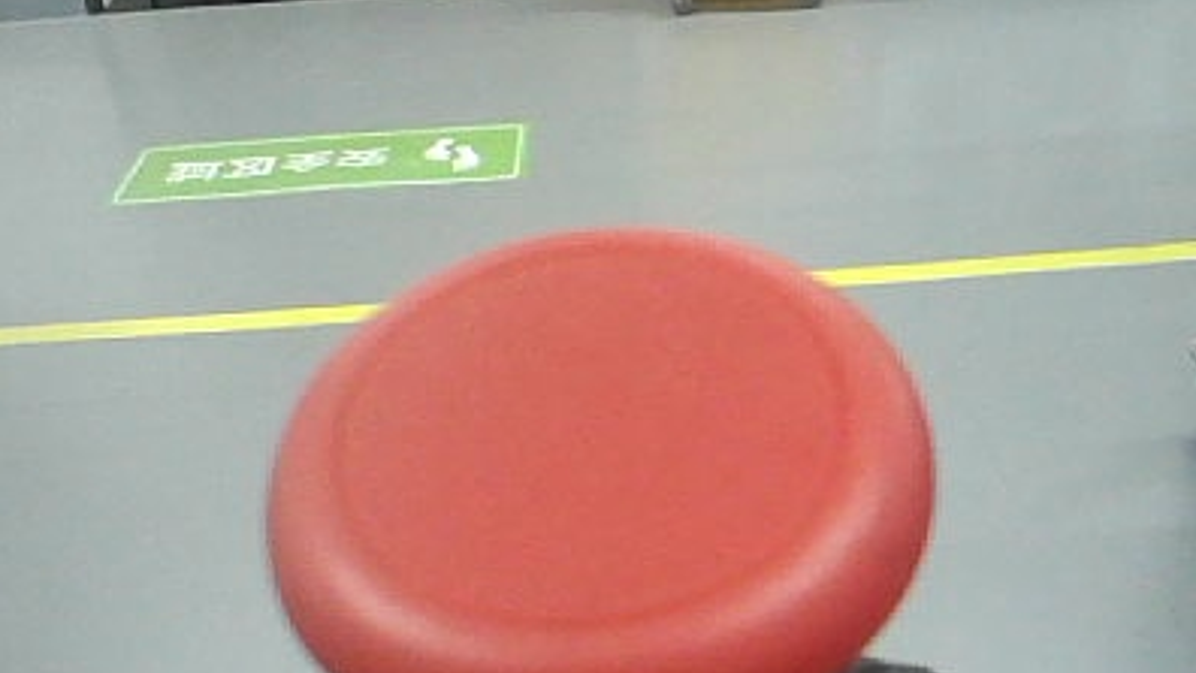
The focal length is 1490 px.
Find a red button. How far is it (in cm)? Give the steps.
Location: (605, 493)
Edges: (270, 524), (935, 469)
Size in the image = √((935 - 270)² + (524 - 469)²) = 667 px
Actual size ≈ 4.0 cm
Distance = focal length · actual size / size in the image = 1490 · 4.0 / 667 = 8.9 cm
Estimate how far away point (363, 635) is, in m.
0.083
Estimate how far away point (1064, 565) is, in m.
1.759
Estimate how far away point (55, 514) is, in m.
1.997
